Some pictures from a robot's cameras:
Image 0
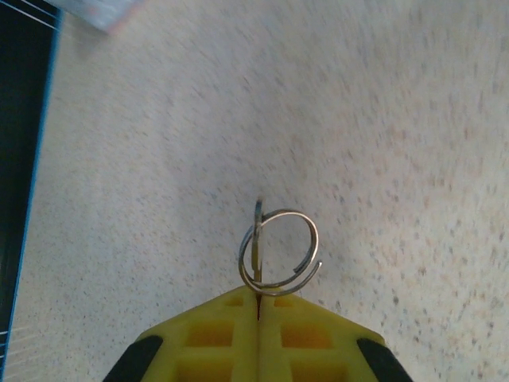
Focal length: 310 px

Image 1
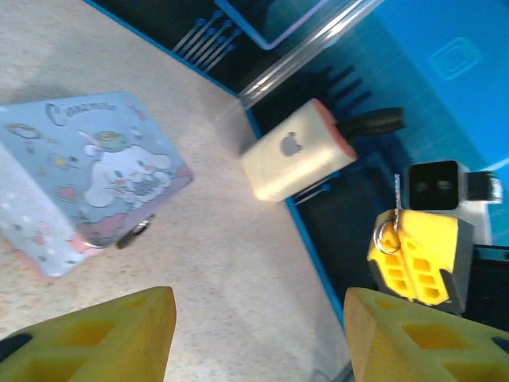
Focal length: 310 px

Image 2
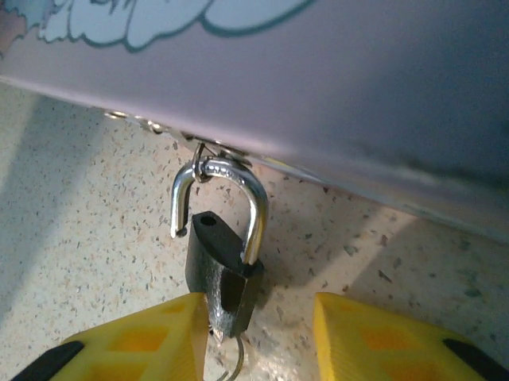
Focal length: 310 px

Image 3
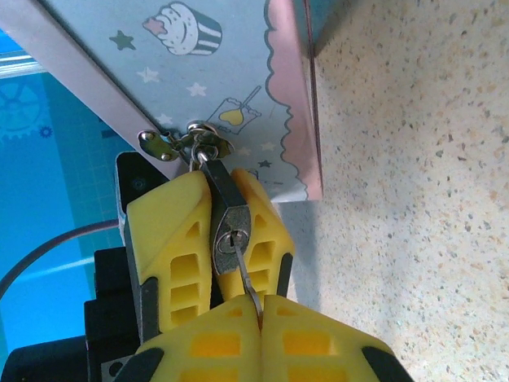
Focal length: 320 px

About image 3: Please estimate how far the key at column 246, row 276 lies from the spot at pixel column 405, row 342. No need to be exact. 16 cm
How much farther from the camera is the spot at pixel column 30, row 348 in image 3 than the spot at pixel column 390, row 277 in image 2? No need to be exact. 11 cm
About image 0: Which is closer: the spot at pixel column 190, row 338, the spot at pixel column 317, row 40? the spot at pixel column 190, row 338
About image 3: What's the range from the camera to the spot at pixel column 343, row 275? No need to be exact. 28 cm
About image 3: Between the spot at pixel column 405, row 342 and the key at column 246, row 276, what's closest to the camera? the key at column 246, row 276
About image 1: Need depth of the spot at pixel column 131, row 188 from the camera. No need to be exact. 28 cm
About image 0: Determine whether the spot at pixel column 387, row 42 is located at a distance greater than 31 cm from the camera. no
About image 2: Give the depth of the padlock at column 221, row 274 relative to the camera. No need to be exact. 9 cm
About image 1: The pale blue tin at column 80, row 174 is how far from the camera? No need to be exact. 25 cm
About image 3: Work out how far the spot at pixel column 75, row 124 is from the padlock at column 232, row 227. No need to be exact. 83 cm
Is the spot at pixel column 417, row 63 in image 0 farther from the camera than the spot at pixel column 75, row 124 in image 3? no
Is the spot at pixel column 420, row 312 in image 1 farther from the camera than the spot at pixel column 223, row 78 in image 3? no
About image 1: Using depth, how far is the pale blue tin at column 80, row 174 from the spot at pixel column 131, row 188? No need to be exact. 5 cm
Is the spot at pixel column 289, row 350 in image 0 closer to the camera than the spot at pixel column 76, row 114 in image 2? yes
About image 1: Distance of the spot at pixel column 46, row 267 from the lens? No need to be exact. 25 cm
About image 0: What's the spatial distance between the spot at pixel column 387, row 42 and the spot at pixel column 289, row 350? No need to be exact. 22 cm
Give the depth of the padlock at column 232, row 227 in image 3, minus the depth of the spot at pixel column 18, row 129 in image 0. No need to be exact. -38 cm
